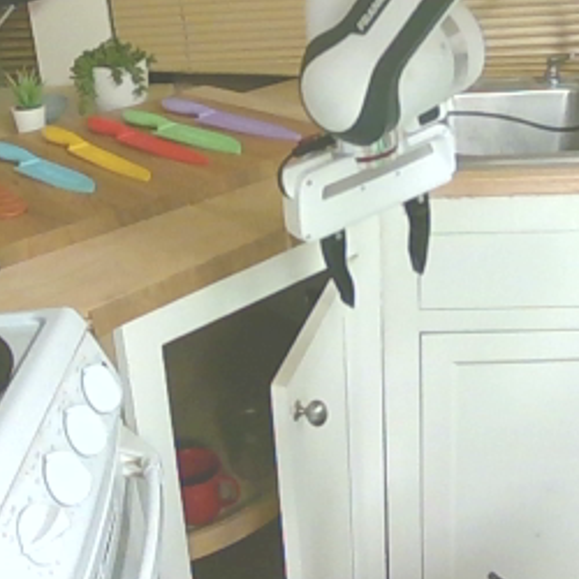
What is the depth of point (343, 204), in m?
0.932
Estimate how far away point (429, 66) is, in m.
0.776
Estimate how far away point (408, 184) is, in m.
0.966
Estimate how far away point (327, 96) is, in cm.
75.9
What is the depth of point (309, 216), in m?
0.915
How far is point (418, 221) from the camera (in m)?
0.999
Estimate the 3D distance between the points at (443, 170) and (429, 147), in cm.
3.3
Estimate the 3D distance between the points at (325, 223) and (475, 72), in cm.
21.6
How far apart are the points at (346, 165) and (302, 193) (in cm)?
5.5
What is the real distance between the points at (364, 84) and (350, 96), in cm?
1.7
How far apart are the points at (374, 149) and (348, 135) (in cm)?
13.6
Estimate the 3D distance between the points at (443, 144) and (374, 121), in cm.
23.6
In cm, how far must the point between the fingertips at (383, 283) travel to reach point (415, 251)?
5.1
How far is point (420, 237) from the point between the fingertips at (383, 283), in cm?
6.6
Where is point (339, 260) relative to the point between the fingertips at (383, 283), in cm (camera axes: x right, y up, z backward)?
-5.3, 2.8, 5.5
